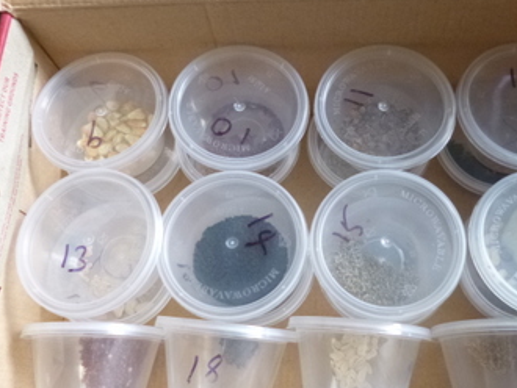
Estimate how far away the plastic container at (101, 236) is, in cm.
28.5
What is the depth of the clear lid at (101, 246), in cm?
28.5
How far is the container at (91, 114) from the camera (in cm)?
30.7
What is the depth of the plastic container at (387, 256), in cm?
27.3
